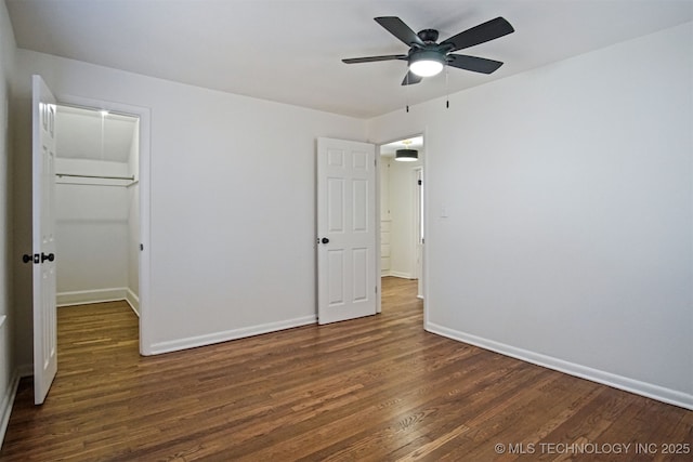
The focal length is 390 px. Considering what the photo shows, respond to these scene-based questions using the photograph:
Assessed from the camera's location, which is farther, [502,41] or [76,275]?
[76,275]

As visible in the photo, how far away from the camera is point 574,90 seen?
116 inches

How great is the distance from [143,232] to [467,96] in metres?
3.21

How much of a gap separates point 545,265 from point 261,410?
2.43 metres

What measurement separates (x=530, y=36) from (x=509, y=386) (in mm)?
2417

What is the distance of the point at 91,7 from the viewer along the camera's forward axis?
2.24m

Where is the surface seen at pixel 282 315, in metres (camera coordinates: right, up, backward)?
(-0.70, -0.92, -4.21)

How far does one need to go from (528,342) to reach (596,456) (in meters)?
1.37

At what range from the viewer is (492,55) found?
2.93m

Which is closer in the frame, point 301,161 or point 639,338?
point 639,338

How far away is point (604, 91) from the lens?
9.20 feet

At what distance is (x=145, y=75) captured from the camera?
3.34 metres

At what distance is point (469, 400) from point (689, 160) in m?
2.06

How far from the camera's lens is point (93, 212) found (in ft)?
18.4

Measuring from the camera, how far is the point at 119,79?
325cm

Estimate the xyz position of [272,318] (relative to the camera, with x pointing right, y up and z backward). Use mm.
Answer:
(-790, -934, -4133)

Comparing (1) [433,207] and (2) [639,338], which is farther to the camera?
(1) [433,207]

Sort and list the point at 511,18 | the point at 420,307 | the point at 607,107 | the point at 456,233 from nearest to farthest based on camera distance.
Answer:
1. the point at 511,18
2. the point at 607,107
3. the point at 456,233
4. the point at 420,307

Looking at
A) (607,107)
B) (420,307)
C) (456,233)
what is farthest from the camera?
(420,307)

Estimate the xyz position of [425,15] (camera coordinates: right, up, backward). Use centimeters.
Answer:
(47, 129, -232)

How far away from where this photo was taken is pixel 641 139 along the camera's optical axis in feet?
8.64

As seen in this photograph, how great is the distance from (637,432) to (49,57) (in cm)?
468

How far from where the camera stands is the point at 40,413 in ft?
7.74
